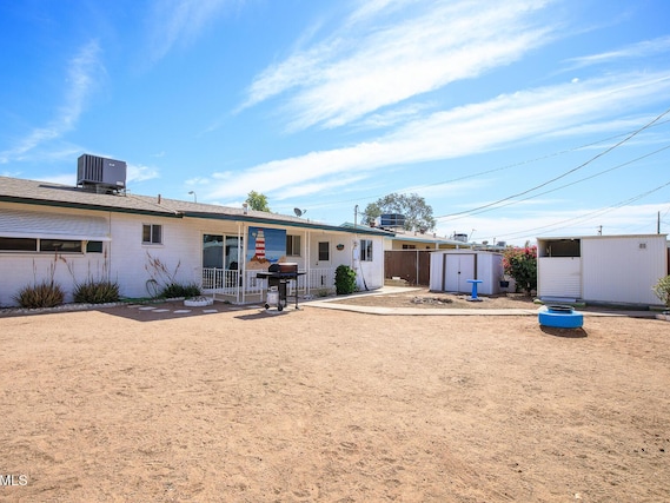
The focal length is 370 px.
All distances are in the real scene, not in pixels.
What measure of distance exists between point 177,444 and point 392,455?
5.95ft

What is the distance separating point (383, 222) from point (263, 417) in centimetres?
2864

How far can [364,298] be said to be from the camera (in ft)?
46.8

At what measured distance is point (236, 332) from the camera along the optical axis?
751 centimetres

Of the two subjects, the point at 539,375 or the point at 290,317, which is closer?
the point at 539,375

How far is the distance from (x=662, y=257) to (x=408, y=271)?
12.1 meters

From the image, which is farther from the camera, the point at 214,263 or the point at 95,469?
the point at 214,263

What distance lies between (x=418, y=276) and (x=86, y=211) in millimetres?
16799

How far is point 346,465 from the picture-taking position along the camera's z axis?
2.88 m

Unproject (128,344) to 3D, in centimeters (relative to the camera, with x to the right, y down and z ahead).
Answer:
(-359, 162, 628)

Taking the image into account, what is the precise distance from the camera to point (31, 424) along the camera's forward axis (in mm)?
3297

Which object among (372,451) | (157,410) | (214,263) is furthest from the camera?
(214,263)

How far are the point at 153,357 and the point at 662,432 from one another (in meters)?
6.17

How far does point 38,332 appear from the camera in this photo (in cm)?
691

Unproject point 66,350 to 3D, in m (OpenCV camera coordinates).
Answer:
(-4.31, 1.59, 5.74)

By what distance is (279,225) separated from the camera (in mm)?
13167

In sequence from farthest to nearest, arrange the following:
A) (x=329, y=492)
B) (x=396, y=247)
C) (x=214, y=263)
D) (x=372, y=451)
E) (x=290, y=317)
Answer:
(x=396, y=247) → (x=214, y=263) → (x=290, y=317) → (x=372, y=451) → (x=329, y=492)

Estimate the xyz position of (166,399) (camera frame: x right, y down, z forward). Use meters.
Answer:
(-1.87, 1.65, 4.01)

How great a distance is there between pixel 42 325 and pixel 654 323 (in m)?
14.1

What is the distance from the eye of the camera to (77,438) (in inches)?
122

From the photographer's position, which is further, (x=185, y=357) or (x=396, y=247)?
(x=396, y=247)

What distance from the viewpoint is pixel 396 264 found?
23143mm

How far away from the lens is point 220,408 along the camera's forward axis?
3.86 meters
